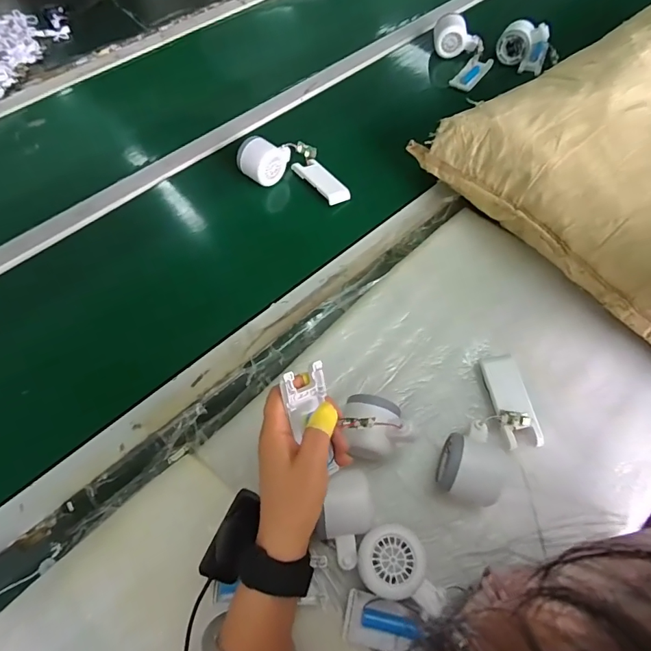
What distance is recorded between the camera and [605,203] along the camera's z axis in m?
0.450

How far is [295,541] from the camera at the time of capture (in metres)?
0.313

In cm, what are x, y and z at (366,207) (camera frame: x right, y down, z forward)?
(6.7, -19.3, 68.9)

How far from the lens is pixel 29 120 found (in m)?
0.756

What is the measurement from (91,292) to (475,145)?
65.5 centimetres

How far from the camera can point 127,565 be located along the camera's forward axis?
0.404 m

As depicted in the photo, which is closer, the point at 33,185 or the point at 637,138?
the point at 637,138

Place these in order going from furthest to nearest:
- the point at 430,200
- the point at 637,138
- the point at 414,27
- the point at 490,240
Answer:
the point at 414,27
the point at 430,200
the point at 490,240
the point at 637,138

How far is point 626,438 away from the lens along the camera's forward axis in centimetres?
45.6

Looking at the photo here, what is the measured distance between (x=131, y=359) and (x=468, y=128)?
26.43 inches

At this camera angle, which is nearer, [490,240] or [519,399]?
[519,399]

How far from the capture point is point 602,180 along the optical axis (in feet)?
1.475

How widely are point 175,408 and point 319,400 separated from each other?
207 millimetres

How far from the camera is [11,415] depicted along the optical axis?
620mm

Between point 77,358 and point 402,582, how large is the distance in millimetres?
623

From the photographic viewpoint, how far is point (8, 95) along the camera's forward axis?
0.766 meters

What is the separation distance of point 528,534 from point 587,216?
33.9cm

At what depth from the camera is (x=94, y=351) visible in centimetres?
73.8

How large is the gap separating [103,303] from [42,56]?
1.743ft

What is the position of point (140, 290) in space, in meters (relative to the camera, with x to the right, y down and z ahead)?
(-0.349, -0.066, 0.794)

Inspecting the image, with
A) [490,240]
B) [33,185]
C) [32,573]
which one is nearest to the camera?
[32,573]

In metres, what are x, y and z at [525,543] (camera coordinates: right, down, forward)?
(0.190, 0.207, 0.401)

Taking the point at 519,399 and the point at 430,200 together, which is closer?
the point at 519,399
